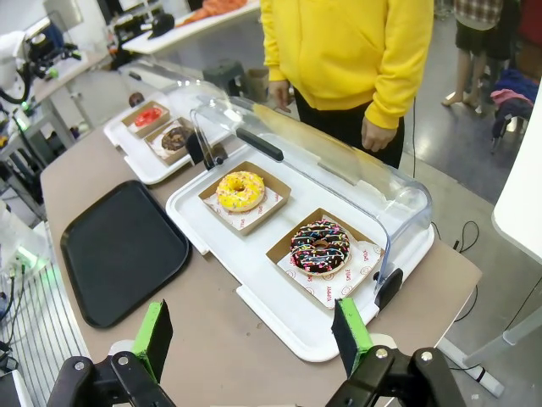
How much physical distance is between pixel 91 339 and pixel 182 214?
310 millimetres

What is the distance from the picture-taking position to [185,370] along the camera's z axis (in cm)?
45.1

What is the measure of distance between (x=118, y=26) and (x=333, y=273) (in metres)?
3.597

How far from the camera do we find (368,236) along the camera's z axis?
492 millimetres

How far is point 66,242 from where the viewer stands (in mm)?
642

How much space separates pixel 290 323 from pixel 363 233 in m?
0.190

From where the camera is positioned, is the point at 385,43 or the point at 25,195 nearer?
the point at 385,43

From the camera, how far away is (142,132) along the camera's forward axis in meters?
0.842

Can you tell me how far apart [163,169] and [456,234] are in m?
1.339

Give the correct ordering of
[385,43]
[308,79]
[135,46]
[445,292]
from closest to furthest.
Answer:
[445,292], [385,43], [308,79], [135,46]

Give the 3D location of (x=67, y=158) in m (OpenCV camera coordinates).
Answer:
(-0.677, -0.184, 0.891)

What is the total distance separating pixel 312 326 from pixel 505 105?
180.2 cm

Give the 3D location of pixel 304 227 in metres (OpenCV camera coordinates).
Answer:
(0.063, 0.024, 0.509)

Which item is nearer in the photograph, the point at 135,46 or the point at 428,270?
the point at 428,270

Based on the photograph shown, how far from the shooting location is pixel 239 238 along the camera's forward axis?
55.7 centimetres

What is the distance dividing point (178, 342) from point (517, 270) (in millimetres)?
1459

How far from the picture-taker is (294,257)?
1.578ft

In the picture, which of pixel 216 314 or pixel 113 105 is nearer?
pixel 216 314

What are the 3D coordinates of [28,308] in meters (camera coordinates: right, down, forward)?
(-0.729, 0.291, 0.713)

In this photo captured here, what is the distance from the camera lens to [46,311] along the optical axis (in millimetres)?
673

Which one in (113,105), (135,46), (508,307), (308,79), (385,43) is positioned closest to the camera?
(385,43)

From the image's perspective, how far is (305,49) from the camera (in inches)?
25.06

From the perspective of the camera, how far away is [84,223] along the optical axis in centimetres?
67.0
